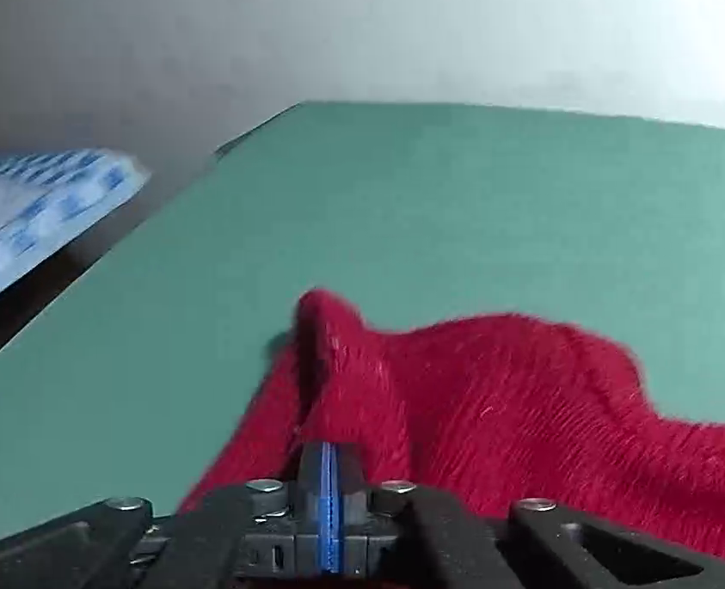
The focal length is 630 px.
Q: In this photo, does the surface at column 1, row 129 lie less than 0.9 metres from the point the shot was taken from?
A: yes
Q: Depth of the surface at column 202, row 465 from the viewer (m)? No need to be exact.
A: 0.21 metres
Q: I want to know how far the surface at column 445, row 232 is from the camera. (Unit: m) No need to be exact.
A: 0.28 metres
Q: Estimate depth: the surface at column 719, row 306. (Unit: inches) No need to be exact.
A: 8 inches
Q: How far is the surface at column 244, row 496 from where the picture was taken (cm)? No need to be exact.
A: 10 centimetres
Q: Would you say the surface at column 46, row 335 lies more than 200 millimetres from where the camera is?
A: yes
